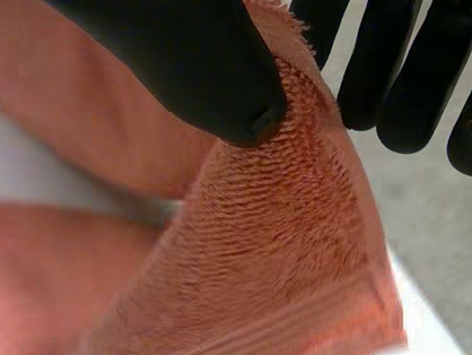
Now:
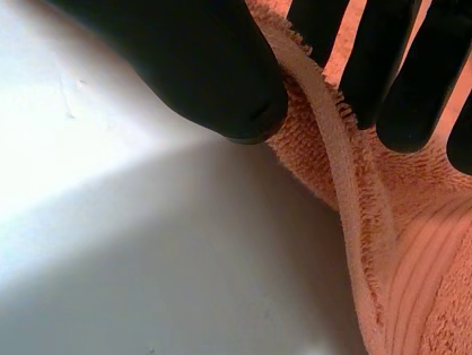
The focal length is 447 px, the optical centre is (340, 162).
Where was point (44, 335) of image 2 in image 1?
out of view
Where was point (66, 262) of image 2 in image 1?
out of view
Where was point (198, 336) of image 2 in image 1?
out of view
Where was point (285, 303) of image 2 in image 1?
out of view
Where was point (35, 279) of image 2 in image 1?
out of view
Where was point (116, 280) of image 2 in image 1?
out of view
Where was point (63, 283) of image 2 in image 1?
out of view
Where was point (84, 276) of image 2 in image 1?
out of view
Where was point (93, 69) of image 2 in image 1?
out of view
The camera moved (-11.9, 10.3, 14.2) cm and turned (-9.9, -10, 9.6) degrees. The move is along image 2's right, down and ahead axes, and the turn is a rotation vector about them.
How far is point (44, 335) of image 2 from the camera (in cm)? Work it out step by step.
Match in image 1: out of view, so can't triangulate
Estimated depth ~ 11.2 cm
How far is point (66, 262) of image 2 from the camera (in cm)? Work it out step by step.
Match in image 1: out of view, so can't triangulate
Estimated depth ~ 12.5 cm
